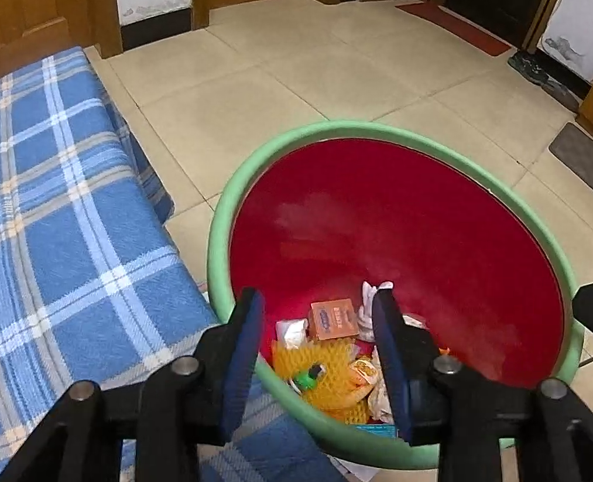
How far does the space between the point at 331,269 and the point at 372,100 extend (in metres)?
1.04

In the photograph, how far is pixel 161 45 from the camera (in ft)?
4.40

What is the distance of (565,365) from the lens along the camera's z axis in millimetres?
148

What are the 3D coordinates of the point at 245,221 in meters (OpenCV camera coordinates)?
(-0.033, -0.012, 0.230)

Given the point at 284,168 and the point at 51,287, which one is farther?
the point at 284,168

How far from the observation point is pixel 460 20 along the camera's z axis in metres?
2.02

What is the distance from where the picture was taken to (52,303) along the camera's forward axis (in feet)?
0.47

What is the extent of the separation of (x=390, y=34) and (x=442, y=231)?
1741 millimetres

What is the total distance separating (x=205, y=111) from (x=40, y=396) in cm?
111.0

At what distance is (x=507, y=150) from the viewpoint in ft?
3.81

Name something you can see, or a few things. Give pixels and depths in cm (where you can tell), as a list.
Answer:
- basin [233, 192]: 20.6 cm
- yellow foam net [326, 365]

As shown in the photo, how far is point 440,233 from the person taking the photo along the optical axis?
318 mm

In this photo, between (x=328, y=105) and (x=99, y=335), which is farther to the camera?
(x=328, y=105)

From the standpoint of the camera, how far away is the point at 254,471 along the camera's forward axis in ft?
0.39

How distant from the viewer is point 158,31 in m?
1.33

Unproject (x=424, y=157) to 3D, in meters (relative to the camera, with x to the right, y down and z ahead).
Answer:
(0.106, -0.068, 0.279)

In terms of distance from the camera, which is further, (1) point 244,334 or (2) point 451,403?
(1) point 244,334

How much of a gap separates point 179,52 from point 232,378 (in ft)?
5.09
